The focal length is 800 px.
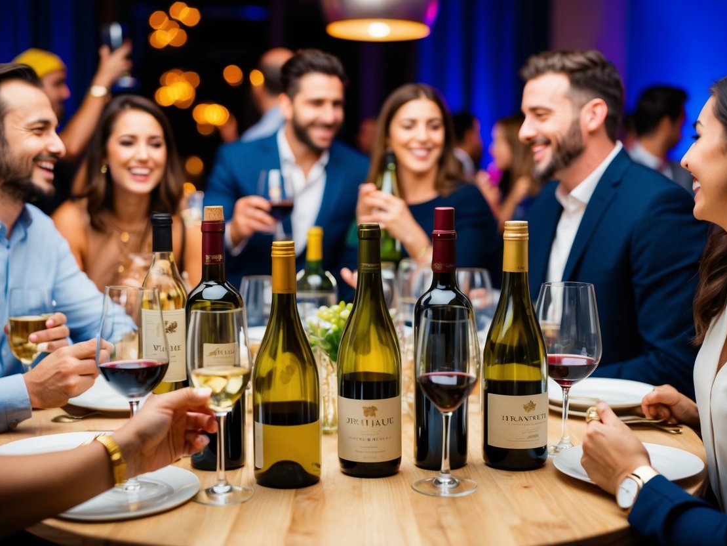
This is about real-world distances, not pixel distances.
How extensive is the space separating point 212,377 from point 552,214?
182cm

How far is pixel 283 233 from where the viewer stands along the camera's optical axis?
3508 millimetres

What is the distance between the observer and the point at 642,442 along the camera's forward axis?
1372 millimetres

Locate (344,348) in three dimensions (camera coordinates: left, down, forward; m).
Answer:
(0.03, 0.13, 1.39)

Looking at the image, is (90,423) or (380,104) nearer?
(90,423)

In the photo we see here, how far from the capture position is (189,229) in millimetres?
3142

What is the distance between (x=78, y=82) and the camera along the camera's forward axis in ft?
20.3

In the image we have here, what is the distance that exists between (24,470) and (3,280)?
114 cm

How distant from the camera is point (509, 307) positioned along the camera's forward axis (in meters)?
1.42

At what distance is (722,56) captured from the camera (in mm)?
6096

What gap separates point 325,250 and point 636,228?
172cm

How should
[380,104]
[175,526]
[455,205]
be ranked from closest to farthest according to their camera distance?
1. [175,526]
2. [455,205]
3. [380,104]

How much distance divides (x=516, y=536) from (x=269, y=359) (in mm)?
489

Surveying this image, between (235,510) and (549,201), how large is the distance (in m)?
1.93

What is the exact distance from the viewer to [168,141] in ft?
10.4

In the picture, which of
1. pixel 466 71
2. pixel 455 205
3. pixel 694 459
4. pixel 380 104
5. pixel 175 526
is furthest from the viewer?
pixel 380 104

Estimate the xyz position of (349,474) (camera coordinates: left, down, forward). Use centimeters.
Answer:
(2, 33, 131)

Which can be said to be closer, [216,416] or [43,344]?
[216,416]

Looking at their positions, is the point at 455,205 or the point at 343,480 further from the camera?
the point at 455,205

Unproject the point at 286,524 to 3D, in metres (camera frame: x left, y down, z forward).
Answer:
(0.11, 0.35, 1.12)

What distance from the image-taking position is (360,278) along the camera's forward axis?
138cm

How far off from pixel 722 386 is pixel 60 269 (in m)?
1.76

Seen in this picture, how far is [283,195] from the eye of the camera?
2.60 metres
